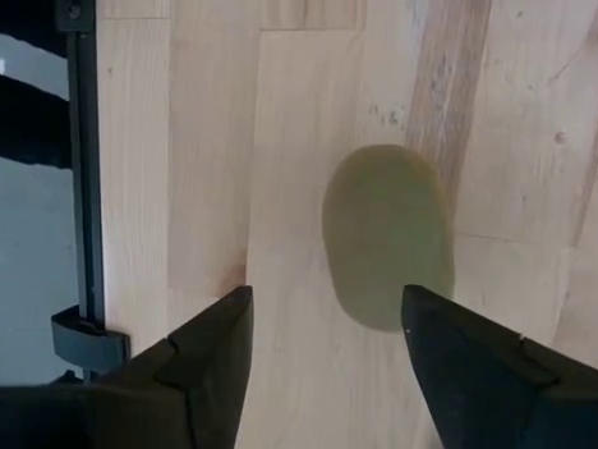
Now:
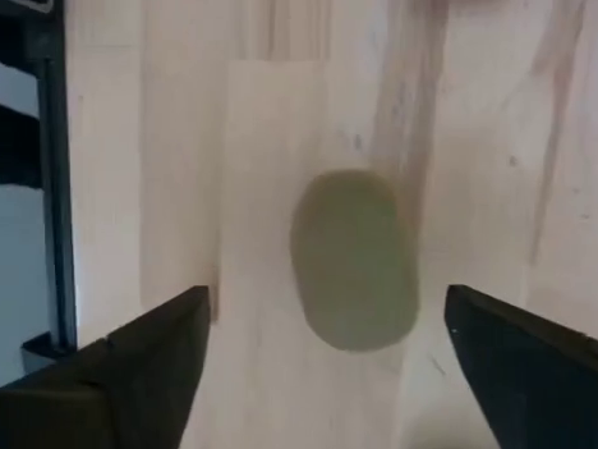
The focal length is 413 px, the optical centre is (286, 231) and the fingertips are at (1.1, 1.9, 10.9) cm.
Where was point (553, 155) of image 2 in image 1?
out of view
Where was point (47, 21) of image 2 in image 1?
out of view
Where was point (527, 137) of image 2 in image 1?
[576, 114]
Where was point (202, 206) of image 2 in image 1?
[231, 184]
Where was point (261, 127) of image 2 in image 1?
[293, 101]
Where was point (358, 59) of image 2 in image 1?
[396, 30]
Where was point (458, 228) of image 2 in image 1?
[496, 209]
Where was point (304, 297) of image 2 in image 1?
[336, 278]
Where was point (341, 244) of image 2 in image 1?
[374, 224]
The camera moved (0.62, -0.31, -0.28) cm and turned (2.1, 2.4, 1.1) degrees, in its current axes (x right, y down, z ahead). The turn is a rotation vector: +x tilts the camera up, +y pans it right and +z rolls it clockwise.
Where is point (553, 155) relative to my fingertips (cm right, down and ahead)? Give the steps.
Match in image 1: out of view, so can't triangulate
Depth by eye ≈ 16.0 cm
Right of the camera ≈ 10.5 cm
Down from the camera ≈ -3.0 cm
Offset = (right, down, depth) - fingertips = (10.5, -3.0, 16.0) - (1.1, 1.9, 10.9) = (9.4, -4.9, 5.1) cm
Is that point where the fingertips would close? no
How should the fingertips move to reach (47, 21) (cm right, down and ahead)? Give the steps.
Match in image 1: out of view, so can't triangulate
Depth by eye ≈ 20.1 cm
Right of the camera ≈ -11.8 cm
Down from the camera ≈ -10.4 cm
Offset = (right, down, depth) - fingertips = (-11.8, -10.4, 20.1) - (1.1, 1.9, 10.9) = (-12.9, -12.3, 9.2) cm
Is that point where the fingertips would close? no
